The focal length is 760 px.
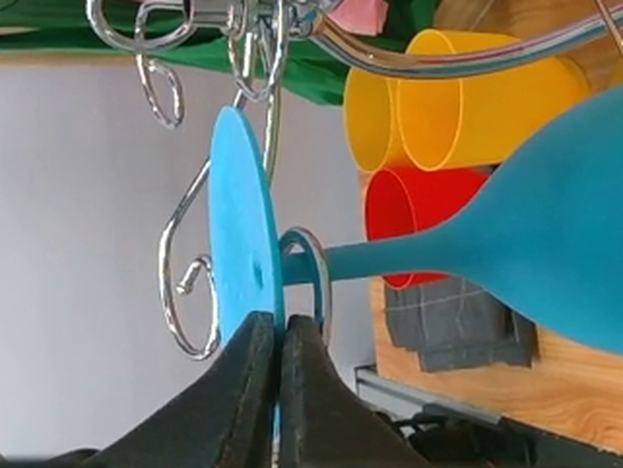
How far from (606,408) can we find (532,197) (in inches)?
17.99

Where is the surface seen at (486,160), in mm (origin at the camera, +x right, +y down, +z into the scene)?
(105, -44, 454)

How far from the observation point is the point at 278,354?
0.403ft

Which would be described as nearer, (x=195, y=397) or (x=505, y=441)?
(x=195, y=397)

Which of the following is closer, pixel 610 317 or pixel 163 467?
pixel 163 467

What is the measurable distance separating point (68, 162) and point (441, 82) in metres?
0.59

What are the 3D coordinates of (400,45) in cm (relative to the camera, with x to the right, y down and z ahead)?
(7.6, -15.9, 63.8)

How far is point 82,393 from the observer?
36.31 inches

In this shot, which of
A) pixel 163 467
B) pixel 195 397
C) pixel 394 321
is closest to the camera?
pixel 163 467

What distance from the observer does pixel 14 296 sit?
0.90 meters

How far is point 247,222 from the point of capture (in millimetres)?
157

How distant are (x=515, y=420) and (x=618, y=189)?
57.0cm

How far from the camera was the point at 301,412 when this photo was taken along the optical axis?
93 mm

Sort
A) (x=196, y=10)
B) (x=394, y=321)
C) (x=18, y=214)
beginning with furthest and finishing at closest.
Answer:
1. (x=18, y=214)
2. (x=394, y=321)
3. (x=196, y=10)

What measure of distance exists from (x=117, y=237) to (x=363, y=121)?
483mm

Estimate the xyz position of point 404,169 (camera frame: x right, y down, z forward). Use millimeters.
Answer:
(62, -43, 506)

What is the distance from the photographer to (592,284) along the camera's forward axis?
166 millimetres

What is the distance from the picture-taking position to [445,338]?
739mm

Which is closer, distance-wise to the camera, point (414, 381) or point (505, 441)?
point (505, 441)

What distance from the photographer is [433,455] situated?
28.14 inches

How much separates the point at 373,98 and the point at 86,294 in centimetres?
52.4

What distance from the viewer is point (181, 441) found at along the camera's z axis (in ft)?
0.28

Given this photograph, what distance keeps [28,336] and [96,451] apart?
0.16 m
